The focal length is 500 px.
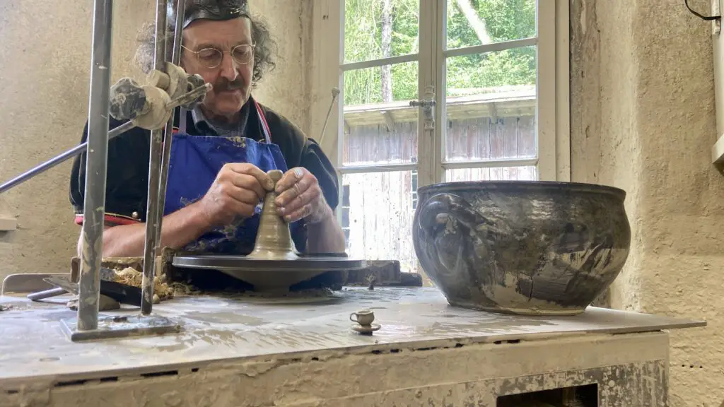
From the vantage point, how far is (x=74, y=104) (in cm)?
160

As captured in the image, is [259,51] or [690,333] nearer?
[690,333]

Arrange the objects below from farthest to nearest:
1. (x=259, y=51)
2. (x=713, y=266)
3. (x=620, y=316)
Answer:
(x=259, y=51) → (x=713, y=266) → (x=620, y=316)

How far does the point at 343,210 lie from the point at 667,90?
52.7 inches

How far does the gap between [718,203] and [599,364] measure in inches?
34.7

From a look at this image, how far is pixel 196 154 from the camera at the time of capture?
129 centimetres

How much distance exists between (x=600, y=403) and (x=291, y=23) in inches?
84.0

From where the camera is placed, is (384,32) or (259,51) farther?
(384,32)

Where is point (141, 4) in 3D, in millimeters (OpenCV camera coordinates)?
(-782, -707, 1768)

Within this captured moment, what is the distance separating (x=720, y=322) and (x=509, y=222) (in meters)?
0.89

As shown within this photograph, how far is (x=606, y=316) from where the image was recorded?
0.70m

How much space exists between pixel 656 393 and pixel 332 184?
1100mm

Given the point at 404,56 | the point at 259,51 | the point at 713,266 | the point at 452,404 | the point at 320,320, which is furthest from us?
the point at 404,56

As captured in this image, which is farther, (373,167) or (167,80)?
(373,167)

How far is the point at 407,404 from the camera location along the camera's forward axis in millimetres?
471

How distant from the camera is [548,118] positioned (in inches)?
71.6

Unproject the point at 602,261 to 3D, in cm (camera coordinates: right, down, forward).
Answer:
(33, 8, 68)

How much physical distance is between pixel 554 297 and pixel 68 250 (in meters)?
1.51

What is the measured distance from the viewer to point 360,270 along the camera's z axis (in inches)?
41.1

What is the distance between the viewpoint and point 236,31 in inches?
55.0

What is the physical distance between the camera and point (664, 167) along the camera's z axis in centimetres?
126

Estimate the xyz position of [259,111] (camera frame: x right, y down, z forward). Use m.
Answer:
(-0.33, -0.29, 1.59)

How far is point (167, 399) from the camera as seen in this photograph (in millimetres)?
377
